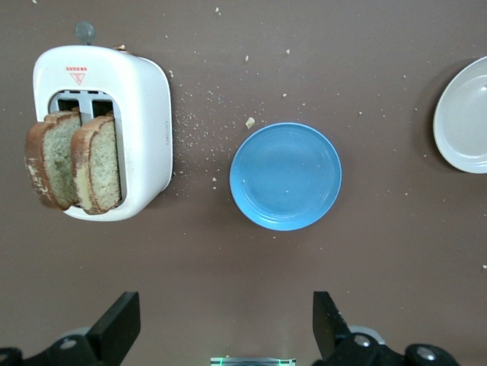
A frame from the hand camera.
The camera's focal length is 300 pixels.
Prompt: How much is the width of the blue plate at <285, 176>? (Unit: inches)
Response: ~7.8 in.

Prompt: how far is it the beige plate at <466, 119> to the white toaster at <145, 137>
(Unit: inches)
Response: ~20.6 in.

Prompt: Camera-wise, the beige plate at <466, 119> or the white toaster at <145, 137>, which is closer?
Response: The white toaster.

